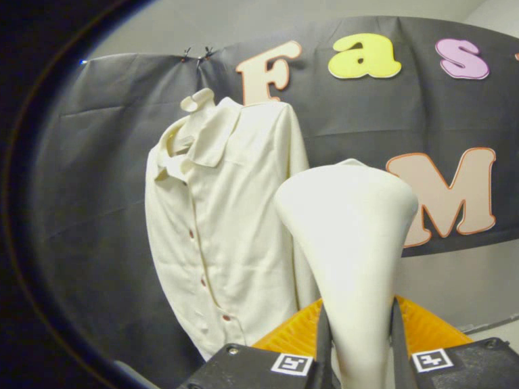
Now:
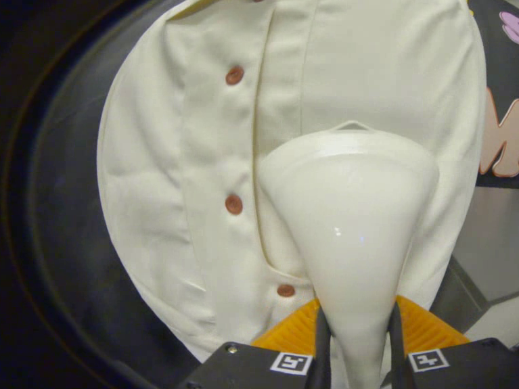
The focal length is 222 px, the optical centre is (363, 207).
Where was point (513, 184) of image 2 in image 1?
[491, 237]
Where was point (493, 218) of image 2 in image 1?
hidden
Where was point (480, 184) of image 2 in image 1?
[446, 248]
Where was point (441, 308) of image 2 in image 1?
hidden
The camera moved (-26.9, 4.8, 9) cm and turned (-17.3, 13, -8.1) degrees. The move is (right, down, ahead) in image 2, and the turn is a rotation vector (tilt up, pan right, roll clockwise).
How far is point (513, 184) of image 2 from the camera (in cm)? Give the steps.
Match in image 1: (491, 237)
Lens distortion: too large to triangulate
Depth ~ 66.0 cm
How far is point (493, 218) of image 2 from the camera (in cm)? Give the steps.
Match in image 1: hidden, so can't triangulate
Depth ~ 30.7 cm
